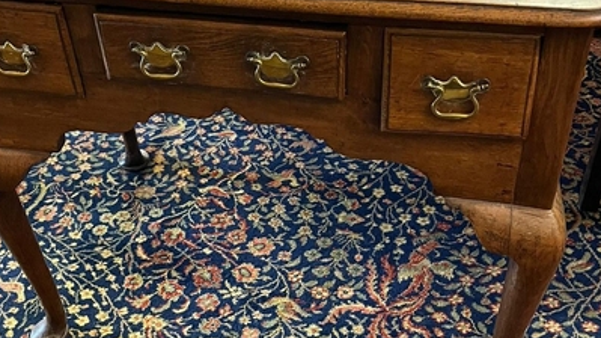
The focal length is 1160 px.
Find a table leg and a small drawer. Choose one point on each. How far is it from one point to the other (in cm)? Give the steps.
Table leg: pixel (518, 288), depth ~ 164.4 cm
Small drawer: pixel (225, 53), depth ~ 153.2 cm
Gap across the image ~ 52.9 cm
Depth gap = 164.4 - 153.2 = 11.2 cm
Straight-line distance = sqrt(gap across the image**2 + depth gap**2) = sqrt(52.9**2 + 11.2**2) = 54.1 cm
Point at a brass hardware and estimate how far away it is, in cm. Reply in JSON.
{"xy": [455, 95], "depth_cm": 147.4}
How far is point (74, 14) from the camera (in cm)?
155.3
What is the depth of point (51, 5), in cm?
155.0
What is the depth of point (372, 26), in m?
1.46
